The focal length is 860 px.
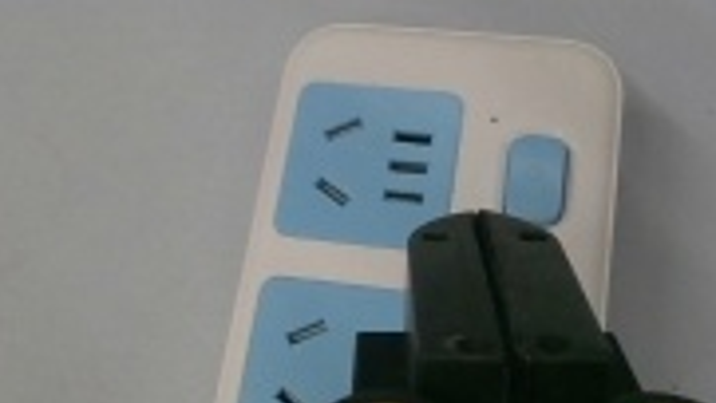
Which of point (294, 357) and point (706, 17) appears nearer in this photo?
point (294, 357)

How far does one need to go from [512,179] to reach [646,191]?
0.04 metres

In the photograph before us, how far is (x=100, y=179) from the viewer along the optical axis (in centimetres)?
21.5

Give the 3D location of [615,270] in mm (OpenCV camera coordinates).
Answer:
(57, 15, 188)

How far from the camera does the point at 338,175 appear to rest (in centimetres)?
17.3

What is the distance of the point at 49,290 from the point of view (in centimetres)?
20.7

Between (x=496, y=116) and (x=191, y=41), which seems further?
(x=191, y=41)

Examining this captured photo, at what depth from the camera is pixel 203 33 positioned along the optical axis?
0.733 feet

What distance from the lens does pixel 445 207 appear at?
16.7 cm

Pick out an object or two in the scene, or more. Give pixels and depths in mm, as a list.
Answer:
- blue switch [536,183]: 165 mm
- strip [365,262]: 166 mm

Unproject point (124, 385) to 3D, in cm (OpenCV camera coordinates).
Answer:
(-5.3, 4.2, 19.6)

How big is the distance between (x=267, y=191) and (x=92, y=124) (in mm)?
69

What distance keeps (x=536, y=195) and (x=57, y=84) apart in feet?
0.43

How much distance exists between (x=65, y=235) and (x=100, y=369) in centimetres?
3.5

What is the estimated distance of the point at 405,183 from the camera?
17.0 centimetres

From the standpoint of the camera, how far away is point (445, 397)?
73mm

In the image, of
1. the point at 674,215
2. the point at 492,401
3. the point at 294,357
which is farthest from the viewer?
the point at 674,215

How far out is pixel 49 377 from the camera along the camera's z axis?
20.0 cm
